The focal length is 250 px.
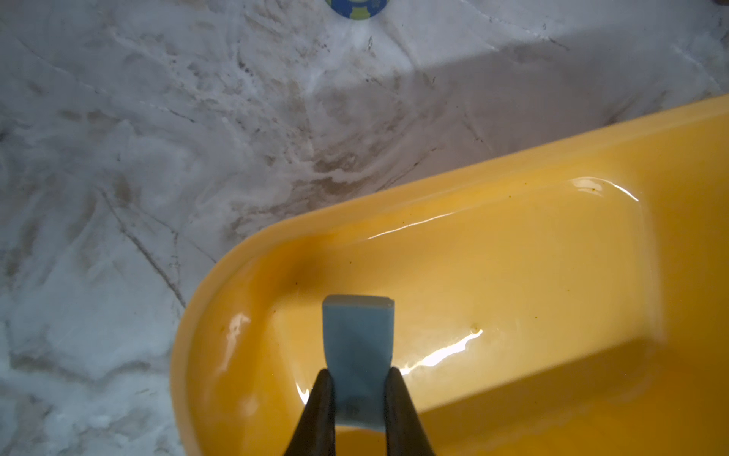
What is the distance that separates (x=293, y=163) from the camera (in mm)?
132

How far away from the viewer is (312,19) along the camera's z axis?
12.7 cm

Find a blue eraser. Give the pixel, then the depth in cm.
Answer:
[357,335], 8.3 cm

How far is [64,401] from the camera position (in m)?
0.136

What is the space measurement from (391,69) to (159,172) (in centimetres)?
12.7

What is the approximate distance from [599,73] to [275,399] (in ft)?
0.783

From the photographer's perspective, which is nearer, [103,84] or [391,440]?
[391,440]

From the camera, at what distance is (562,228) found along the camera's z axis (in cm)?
14.1

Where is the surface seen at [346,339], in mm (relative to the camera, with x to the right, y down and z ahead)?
(-5, 31, 83)

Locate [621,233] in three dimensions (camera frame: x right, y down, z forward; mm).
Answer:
(148, -2, 144)

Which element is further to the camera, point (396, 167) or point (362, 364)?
point (396, 167)

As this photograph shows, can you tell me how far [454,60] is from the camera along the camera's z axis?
0.437 feet

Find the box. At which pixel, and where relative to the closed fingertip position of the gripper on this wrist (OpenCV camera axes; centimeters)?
(513, 276), offset (8.5, -3.0, 4.7)

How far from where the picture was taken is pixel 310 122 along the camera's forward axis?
0.430 feet

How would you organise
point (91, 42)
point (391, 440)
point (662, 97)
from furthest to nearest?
point (662, 97) → point (91, 42) → point (391, 440)

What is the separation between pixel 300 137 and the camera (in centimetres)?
13.1

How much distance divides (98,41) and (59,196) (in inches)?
2.85

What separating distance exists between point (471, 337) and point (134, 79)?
0.214 meters

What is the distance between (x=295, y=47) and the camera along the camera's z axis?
12.7 cm
